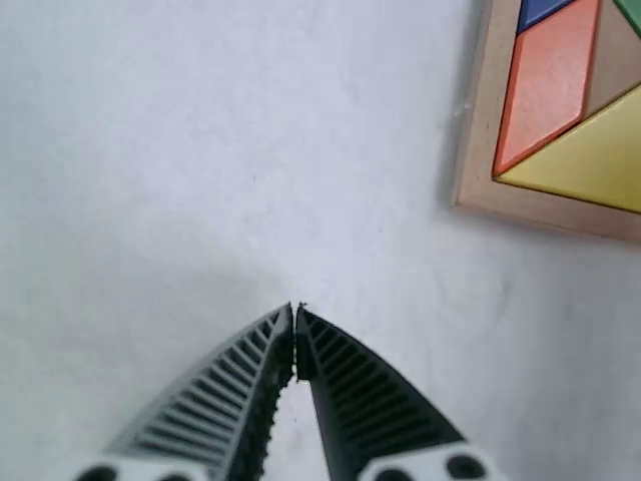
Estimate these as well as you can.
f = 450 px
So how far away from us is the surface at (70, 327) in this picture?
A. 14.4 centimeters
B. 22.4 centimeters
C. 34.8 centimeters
A
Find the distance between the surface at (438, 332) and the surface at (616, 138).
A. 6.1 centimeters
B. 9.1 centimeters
B
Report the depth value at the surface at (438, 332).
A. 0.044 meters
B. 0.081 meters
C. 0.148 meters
C
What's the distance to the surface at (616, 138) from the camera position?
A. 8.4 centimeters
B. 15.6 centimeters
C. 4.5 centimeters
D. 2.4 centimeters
B
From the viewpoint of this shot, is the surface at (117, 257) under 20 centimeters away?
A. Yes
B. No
A
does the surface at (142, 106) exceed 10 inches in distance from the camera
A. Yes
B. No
B
